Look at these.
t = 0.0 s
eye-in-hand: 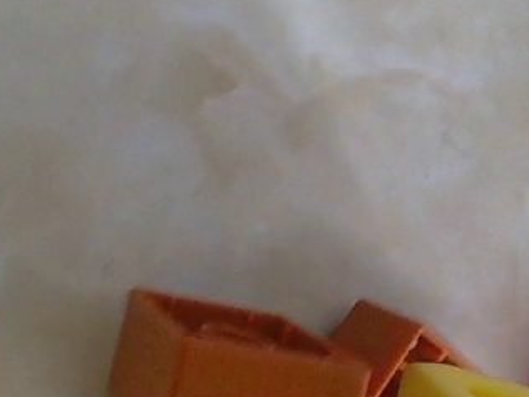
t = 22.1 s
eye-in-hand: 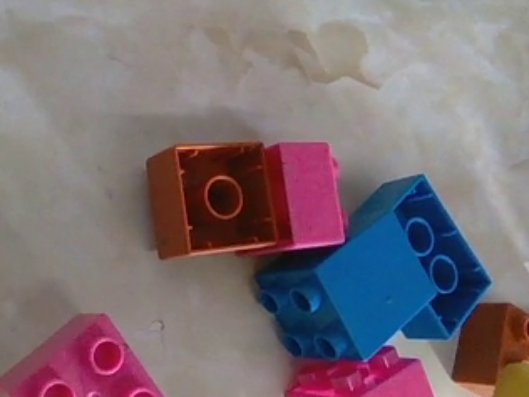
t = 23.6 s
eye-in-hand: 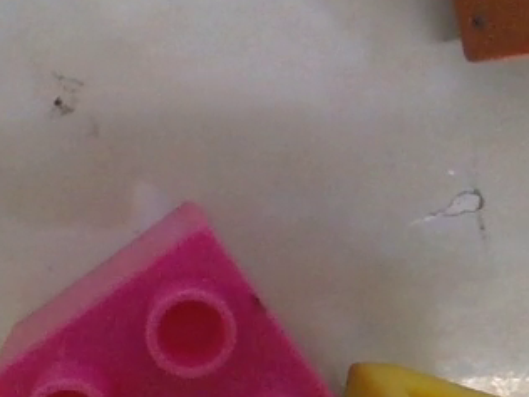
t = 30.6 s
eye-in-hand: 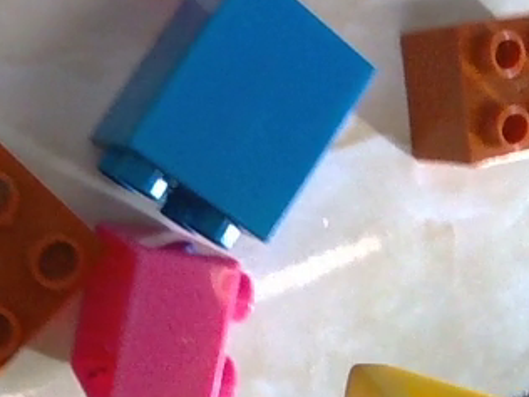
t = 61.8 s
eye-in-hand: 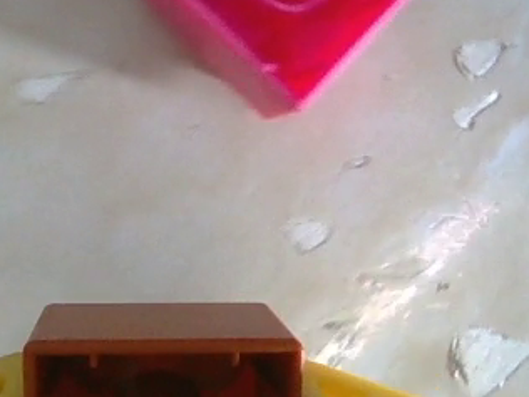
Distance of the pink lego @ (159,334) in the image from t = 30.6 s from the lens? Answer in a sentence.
Seen from the camera, the pink lego @ (159,334) in the image from t = 30.6 s lies at a depth of 11.2 cm.
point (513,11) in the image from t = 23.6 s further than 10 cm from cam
no
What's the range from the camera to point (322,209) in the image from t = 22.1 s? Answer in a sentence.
Point (322,209) in the image from t = 22.1 s lies at roughly 20.2 cm from the camera.
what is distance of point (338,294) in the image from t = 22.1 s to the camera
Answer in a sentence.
In camera coordinates, point (338,294) in the image from t = 22.1 s has a depth of 20.1 cm.
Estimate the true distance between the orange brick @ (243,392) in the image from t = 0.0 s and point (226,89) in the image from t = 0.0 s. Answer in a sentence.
The 3D distance between the orange brick @ (243,392) in the image from t = 0.0 s and point (226,89) in the image from t = 0.0 s comes to 5.6 cm.
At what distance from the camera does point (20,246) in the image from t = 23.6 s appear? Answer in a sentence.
From the lens, point (20,246) in the image from t = 23.6 s is about 8.5 cm away.
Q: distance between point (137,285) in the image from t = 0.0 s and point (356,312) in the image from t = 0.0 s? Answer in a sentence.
As the crow flies, point (137,285) in the image from t = 0.0 s to point (356,312) in the image from t = 0.0 s is 4.5 cm.
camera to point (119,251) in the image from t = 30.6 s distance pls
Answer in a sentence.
From the lens, point (119,251) in the image from t = 30.6 s is about 11.9 cm away.
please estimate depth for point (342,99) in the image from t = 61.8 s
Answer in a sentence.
From where the picture was taken, point (342,99) in the image from t = 61.8 s is about 12.5 cm away.
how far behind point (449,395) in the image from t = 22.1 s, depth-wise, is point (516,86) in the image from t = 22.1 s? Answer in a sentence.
The depth of point (516,86) in the image from t = 22.1 s exceeds that of point (449,395) in the image from t = 22.1 s by 5.9 cm.
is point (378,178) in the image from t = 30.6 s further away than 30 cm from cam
no
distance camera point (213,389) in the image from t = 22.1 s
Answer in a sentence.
Seen from the camera, point (213,389) in the image from t = 22.1 s lies at a depth of 20.7 cm.
